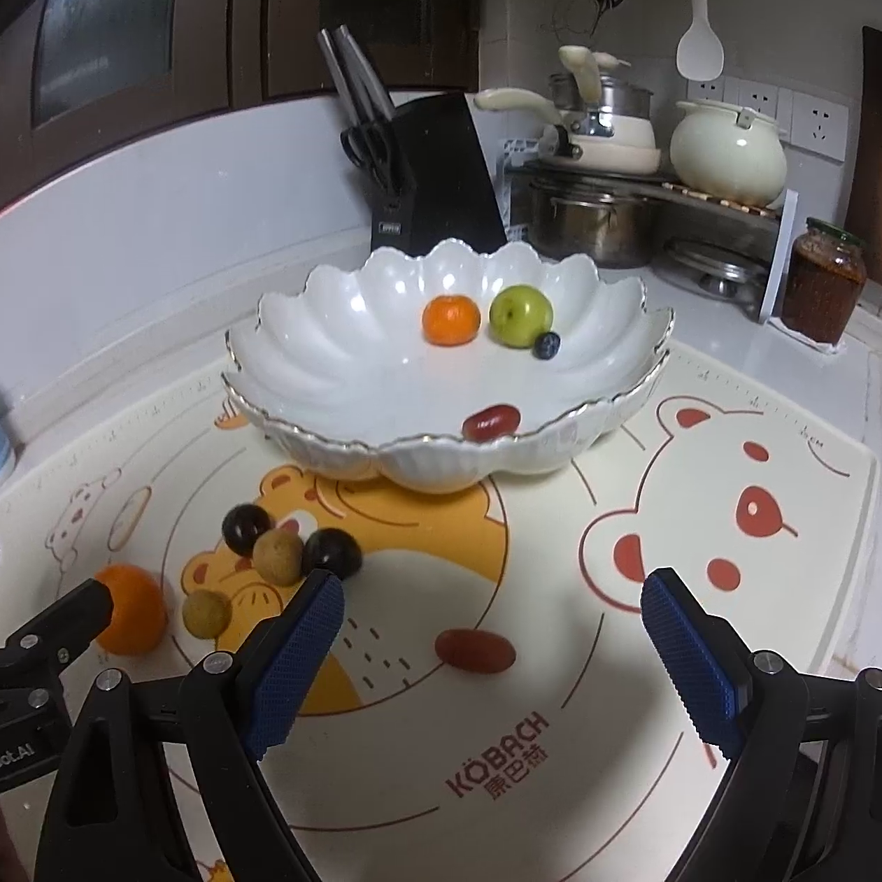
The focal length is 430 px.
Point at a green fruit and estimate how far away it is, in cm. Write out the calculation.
Pixel: (522, 308)
Edge pixels: (497, 339), (542, 293)
Size in the image = √((542 - 497)² + (339 - 293)²) = 64 px
Physical size ≈ 4.9 cm
Distance = focal length × physical size / size in the image = 430 × 4.9 / 64 = 32.9 cm
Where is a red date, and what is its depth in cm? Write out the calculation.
Pixel: (491, 422)
Edge pixels: (462, 431), (520, 414)
Size in the image = √((520 - 462)² + (431 - 414)²) = 60 px
Physical size ≈ 3.4 cm
Distance = focal length × physical size / size in the image = 430 × 3.4 / 60 = 24.4 cm
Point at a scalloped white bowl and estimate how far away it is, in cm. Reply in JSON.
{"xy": [339, 378], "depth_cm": 29.9}
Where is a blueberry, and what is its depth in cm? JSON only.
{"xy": [545, 346], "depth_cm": 30.7}
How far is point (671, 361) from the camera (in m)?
0.342
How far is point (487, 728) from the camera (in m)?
0.139
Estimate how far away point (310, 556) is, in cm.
17.5
